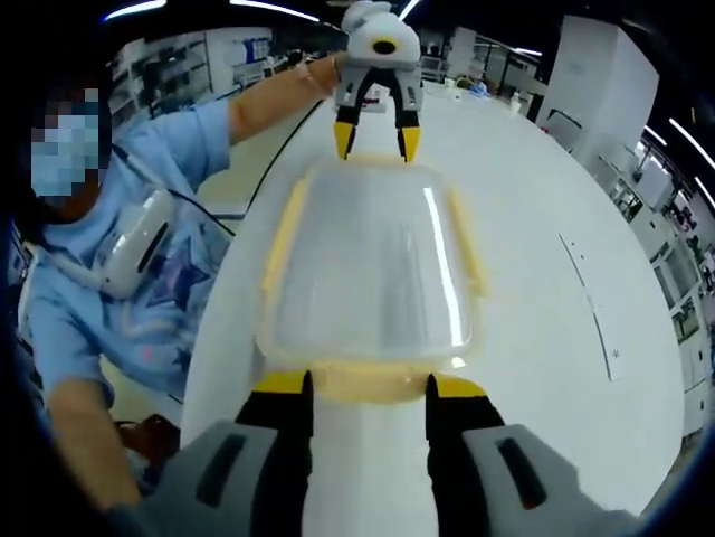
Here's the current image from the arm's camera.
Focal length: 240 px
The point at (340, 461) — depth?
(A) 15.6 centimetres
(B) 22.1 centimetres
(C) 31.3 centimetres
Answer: (A) 15.6 centimetres
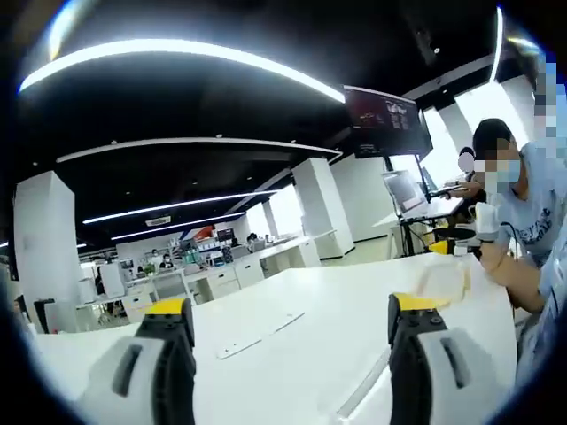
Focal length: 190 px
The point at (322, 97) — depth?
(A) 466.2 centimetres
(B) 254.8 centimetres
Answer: (B) 254.8 centimetres
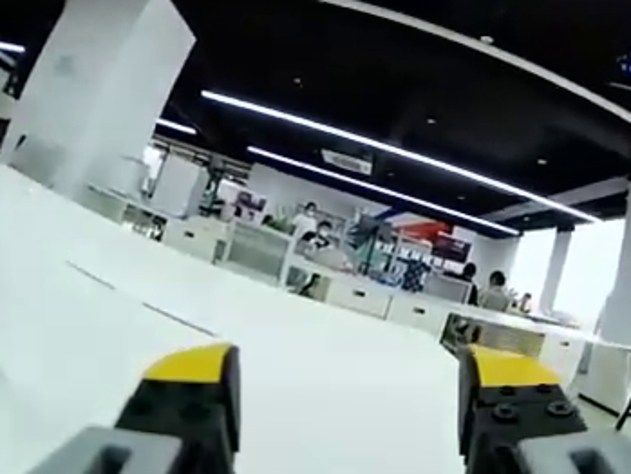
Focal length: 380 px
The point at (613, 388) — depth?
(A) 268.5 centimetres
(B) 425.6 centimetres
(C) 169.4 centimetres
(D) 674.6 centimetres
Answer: (A) 268.5 centimetres
